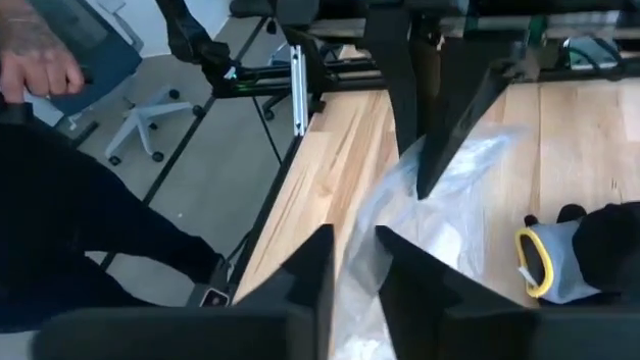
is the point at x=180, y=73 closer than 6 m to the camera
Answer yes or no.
Yes
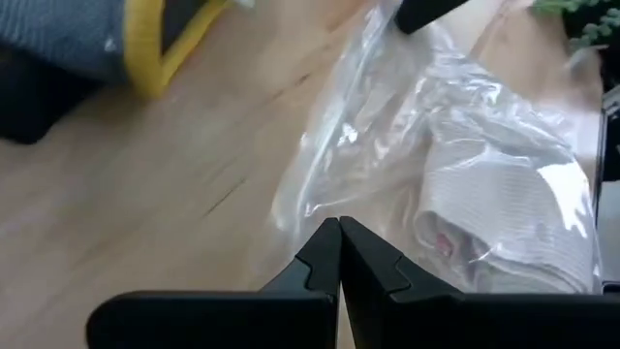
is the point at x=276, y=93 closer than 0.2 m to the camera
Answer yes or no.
Yes
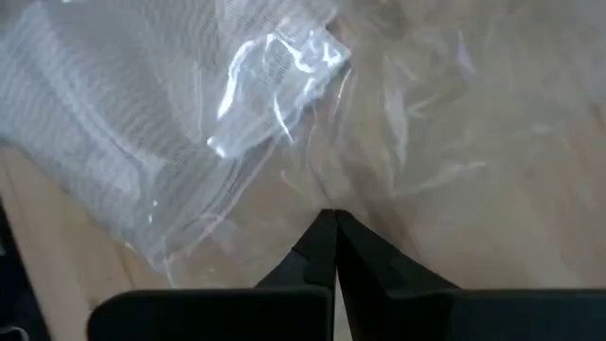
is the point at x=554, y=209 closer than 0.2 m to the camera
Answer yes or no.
Yes
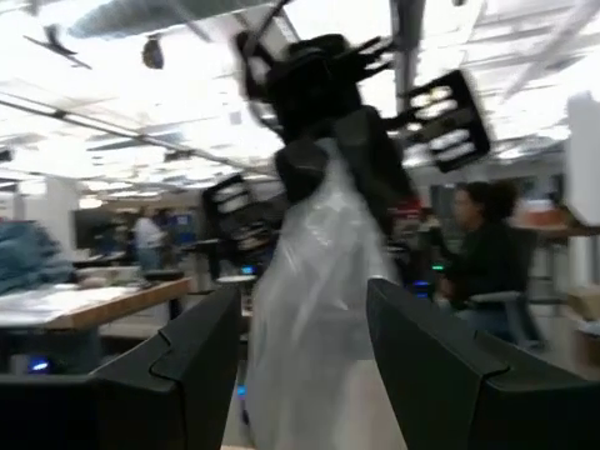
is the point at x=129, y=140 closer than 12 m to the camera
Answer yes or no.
Yes
